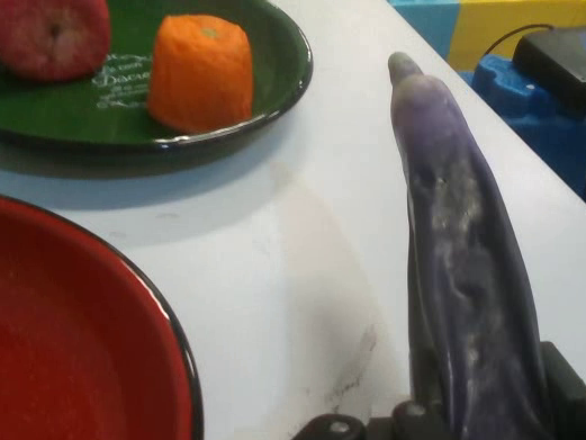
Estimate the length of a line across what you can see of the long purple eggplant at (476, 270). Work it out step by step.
Physical size ≈ 3.0 cm
Endpoints: (408, 281), (522, 263)
Size in pixels = sqrt((522 - 408)^2 + (281 - 263)^2) = 115 px
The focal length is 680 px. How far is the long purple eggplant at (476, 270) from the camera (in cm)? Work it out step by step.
Depth = focal length * physical size / size in pixels = 680 * 3.0 / 115 = 17.7 cm
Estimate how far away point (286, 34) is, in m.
0.426
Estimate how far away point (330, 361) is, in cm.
28.4
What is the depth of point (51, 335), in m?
0.259
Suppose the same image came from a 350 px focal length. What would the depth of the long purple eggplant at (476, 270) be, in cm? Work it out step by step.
Depth = focal length * physical size / size in pixels = 350 * 3.0 / 115 = 9.1 cm
